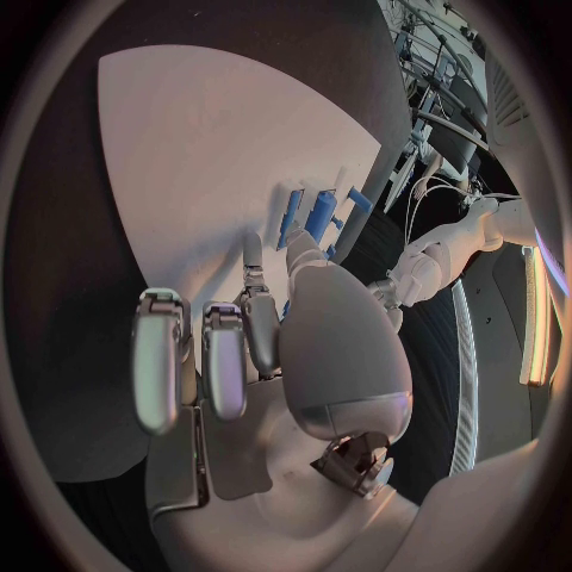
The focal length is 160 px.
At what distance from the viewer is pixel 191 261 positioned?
101mm

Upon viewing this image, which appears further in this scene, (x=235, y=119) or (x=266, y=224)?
(x=266, y=224)

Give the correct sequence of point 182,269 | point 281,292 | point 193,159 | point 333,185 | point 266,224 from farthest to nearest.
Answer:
point 281,292, point 333,185, point 266,224, point 182,269, point 193,159

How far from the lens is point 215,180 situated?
0.083 m

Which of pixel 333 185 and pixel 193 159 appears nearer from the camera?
pixel 193 159

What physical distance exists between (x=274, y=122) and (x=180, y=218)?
77 millimetres

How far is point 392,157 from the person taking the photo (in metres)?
0.383

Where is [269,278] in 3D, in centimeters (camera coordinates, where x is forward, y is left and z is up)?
(21.5, 1.7, 0.6)

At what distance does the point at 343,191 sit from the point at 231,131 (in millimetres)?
202

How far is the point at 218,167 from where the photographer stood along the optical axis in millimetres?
79

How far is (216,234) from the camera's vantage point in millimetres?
106

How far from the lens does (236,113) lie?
67mm

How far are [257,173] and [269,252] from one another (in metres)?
0.081

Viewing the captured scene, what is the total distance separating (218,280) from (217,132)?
0.313 feet

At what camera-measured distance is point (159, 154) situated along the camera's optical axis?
0.051 metres

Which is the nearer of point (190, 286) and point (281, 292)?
point (190, 286)

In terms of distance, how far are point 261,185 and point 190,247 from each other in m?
0.062

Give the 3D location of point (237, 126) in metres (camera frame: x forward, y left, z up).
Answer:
(0.072, 0.025, 0.071)

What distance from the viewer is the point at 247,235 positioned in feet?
0.423

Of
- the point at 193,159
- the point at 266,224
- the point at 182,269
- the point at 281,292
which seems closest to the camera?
the point at 193,159

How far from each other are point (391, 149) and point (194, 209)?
0.504 metres

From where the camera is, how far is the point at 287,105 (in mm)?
83

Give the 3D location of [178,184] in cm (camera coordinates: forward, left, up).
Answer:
(6.7, 5.4, 4.1)
